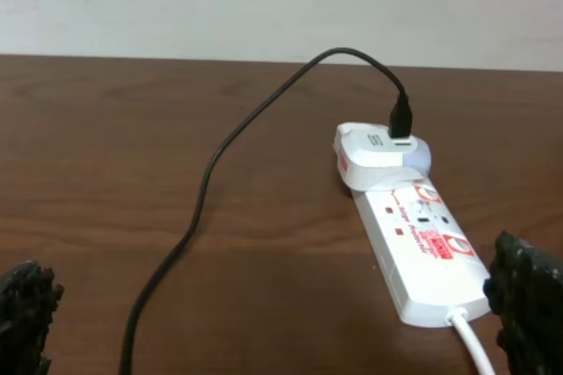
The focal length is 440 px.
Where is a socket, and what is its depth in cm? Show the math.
Position in the image: (414, 224)
Edges: (372, 124), (457, 328)
Size in the image = sqrt((457 - 372)^2 + (328 - 124)^2) = 221 px
Real size ≈ 16.8 cm
Distance = focal length * real size / size in the image = 440 * 16.8 / 221 = 33.4 cm
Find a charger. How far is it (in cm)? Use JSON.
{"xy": [401, 118], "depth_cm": 35.0}
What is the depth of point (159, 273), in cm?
29.7
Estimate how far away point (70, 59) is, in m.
0.60
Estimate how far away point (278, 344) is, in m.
0.26
